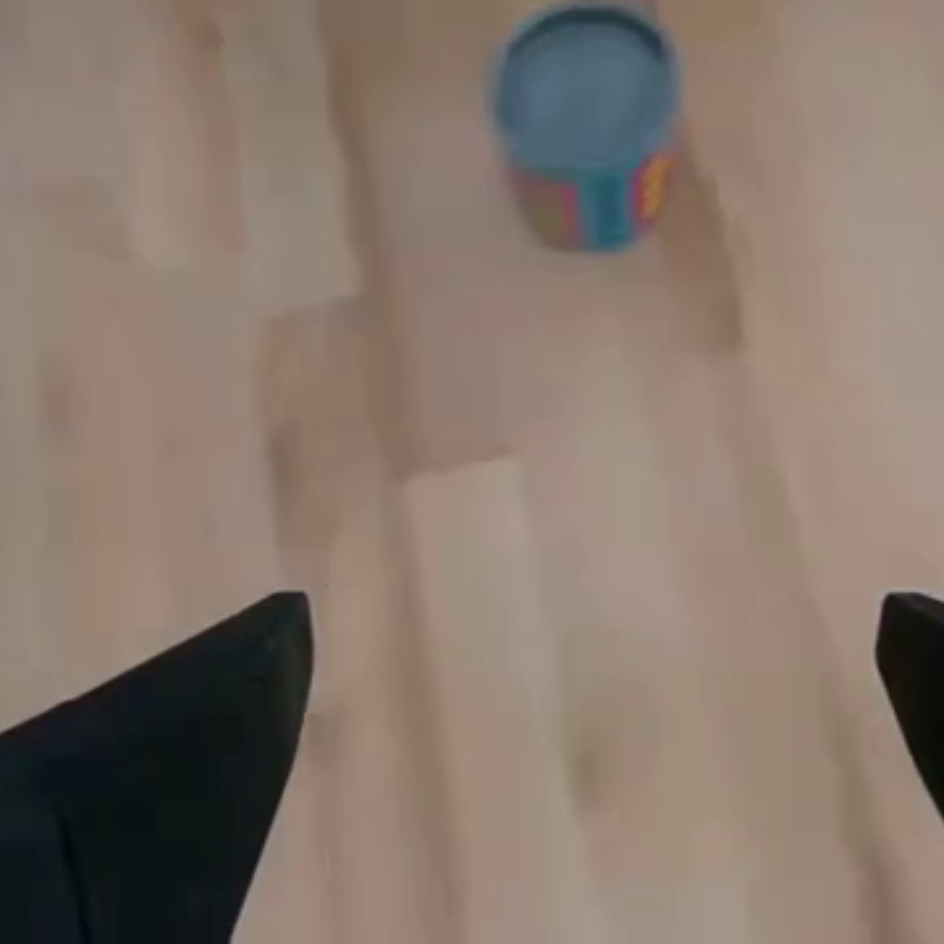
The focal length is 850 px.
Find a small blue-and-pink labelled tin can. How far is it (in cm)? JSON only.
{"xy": [583, 74], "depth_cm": 28.4}
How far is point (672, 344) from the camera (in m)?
0.315
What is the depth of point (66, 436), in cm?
34.2
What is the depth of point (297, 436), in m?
0.328
